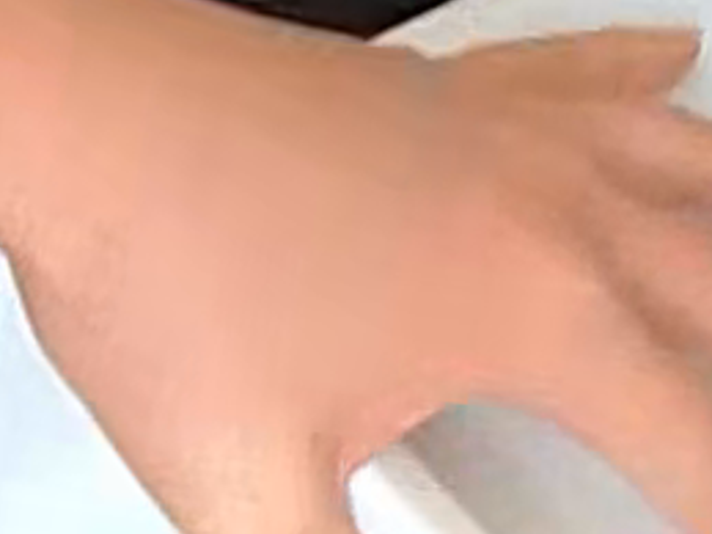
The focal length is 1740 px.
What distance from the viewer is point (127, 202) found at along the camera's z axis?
260 mm

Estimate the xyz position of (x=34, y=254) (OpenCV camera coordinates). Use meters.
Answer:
(-0.048, -0.002, 0.258)

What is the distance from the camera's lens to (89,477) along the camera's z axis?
0.501 m

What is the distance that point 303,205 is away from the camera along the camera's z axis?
0.268 metres

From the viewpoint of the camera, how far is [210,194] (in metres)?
0.264

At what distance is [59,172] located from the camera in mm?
257

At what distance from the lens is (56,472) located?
0.499 meters

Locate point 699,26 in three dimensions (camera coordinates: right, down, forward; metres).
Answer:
(0.069, -0.048, 0.365)

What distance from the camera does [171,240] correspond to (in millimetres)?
261

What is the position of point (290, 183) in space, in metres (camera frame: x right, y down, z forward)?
(-0.010, -0.013, 0.268)

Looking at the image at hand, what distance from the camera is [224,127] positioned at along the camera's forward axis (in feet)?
0.877

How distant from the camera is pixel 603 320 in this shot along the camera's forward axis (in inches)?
10.82

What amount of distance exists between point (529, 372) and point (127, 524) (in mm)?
254
